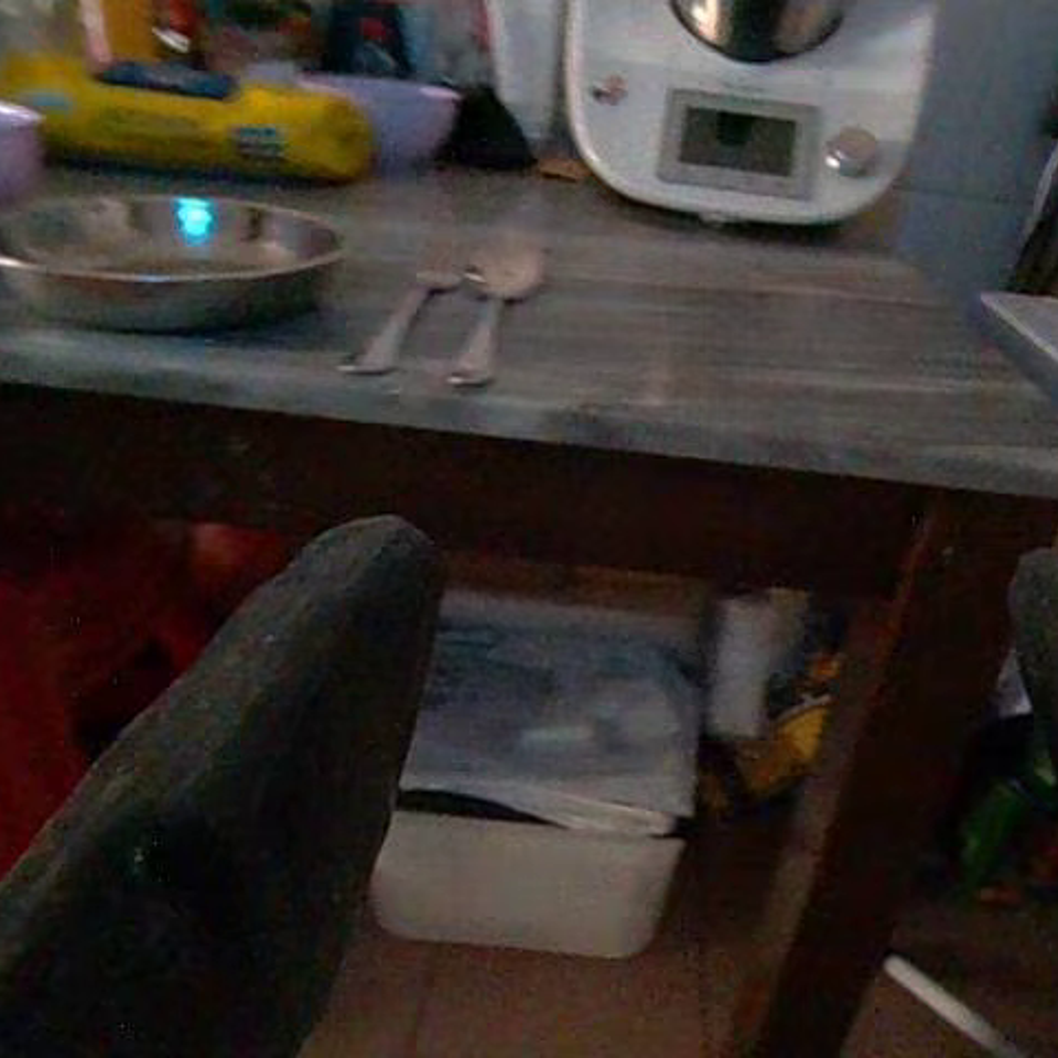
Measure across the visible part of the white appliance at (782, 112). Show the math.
Physical size ≈ 27.2 cm
Opposite edges: (569, 112), (918, 112)
Size in the image = 918 - 569 = 349 px
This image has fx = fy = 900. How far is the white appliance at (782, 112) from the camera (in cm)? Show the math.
Distance from the camera = focal length · physical size / size in the image = 900 · 27.2 / 349 = 70.1 cm
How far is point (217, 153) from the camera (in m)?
0.648
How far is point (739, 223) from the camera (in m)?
0.726
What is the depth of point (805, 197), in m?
0.685
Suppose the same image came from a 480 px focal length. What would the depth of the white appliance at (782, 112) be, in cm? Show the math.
Distance from the camera = focal length · physical size / size in the image = 480 · 27.2 / 349 = 37.4 cm
